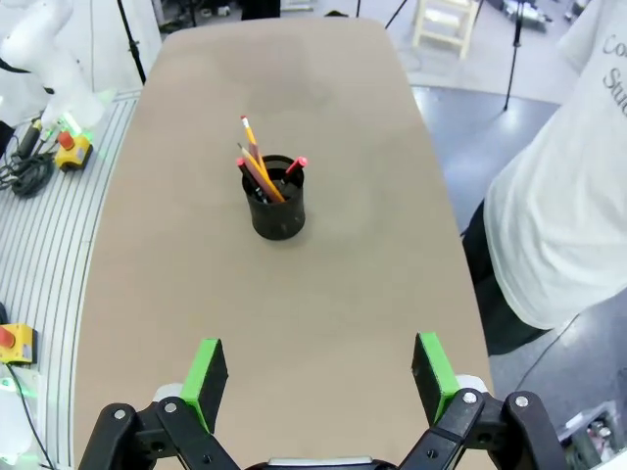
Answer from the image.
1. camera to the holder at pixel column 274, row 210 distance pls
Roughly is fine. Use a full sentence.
Measured from the camera, the holder at pixel column 274, row 210 is 460 mm away.
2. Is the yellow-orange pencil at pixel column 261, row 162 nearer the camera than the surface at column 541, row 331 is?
Yes
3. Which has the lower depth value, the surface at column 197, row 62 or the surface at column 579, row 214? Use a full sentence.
Of the two, the surface at column 197, row 62 and the surface at column 579, row 214, the one nearest the camera is the surface at column 579, row 214.
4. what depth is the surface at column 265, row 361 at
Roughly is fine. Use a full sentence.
The surface at column 265, row 361 has a depth from the camera of 445 mm.
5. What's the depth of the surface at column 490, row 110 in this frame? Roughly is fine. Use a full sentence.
The camera sees the surface at column 490, row 110 at a depth of 2087 mm.
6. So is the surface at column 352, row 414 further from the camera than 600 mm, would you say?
No
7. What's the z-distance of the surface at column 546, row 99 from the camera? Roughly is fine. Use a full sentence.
The surface at column 546, row 99 is at a depth of 2206 mm.
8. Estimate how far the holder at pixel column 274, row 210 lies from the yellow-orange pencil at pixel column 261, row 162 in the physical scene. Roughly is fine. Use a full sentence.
The real-world distance between the yellow-orange pencil at pixel column 261, row 162 and the holder at pixel column 274, row 210 is approximately 70 mm.
